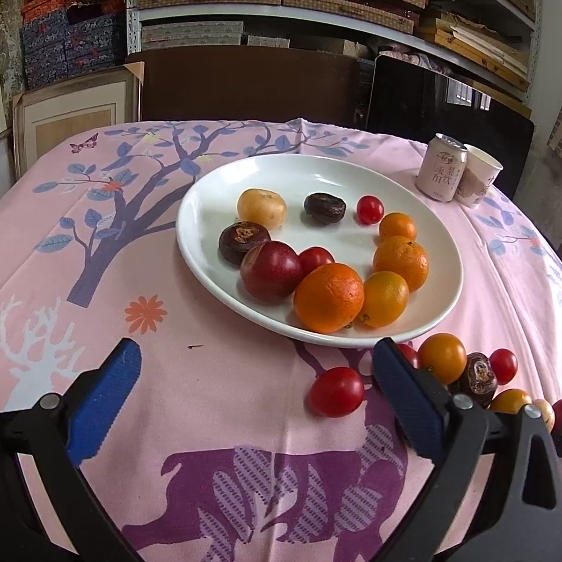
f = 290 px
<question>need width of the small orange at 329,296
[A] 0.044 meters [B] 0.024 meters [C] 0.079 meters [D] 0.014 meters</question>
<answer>[A] 0.044 meters</answer>
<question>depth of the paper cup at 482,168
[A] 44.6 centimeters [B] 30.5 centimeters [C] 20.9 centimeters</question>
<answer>[B] 30.5 centimeters</answer>
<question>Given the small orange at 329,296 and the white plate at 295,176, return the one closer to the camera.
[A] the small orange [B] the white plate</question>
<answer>[A] the small orange</answer>
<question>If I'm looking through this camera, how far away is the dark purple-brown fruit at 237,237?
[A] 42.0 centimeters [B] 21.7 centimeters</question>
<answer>[B] 21.7 centimeters</answer>
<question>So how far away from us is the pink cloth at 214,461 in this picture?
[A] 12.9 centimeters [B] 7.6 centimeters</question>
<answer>[A] 12.9 centimeters</answer>
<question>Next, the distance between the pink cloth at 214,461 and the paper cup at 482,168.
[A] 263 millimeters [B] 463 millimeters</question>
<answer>[B] 463 millimeters</answer>
